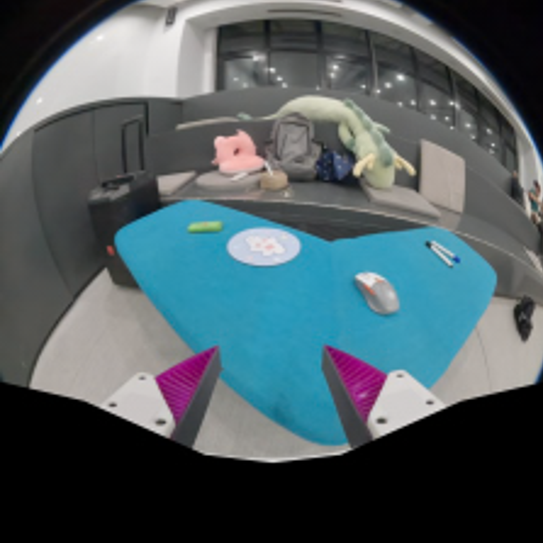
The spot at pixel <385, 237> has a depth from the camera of 66 cm.
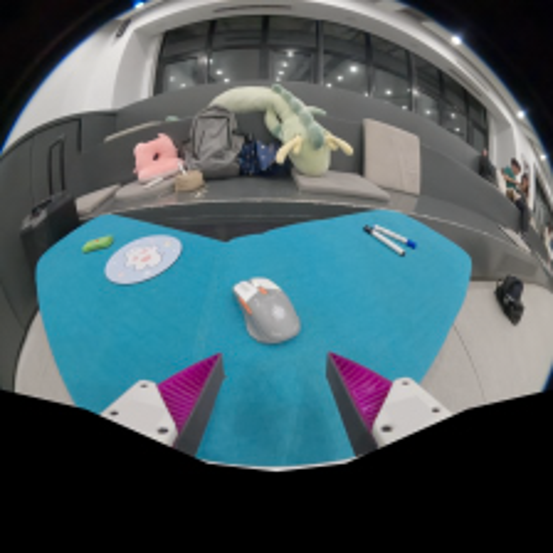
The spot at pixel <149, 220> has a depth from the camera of 76 cm.
